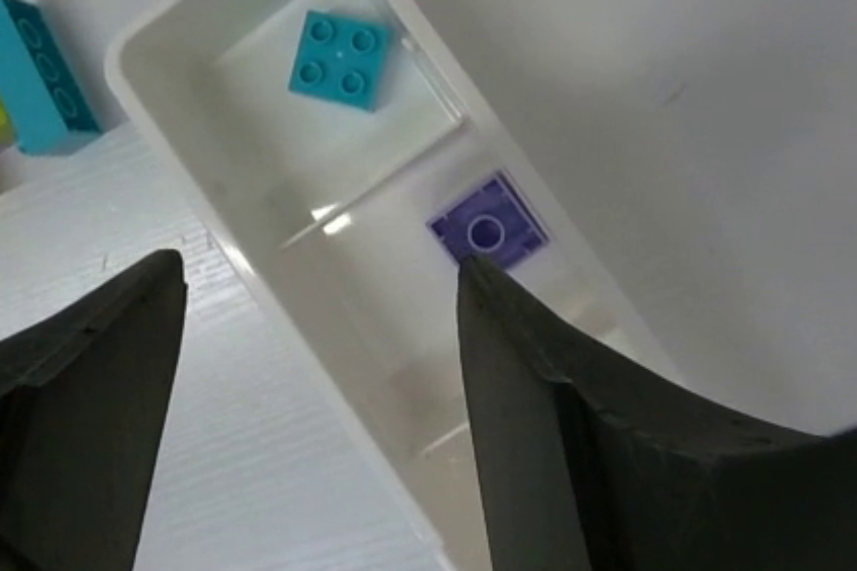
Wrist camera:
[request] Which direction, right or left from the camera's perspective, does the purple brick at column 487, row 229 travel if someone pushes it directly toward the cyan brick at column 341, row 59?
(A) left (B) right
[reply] (A)
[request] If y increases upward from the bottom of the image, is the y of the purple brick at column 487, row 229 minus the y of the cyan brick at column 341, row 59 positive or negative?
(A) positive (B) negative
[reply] (B)
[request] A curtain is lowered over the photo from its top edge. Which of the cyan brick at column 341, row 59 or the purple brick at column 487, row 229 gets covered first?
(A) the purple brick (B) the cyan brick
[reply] (B)
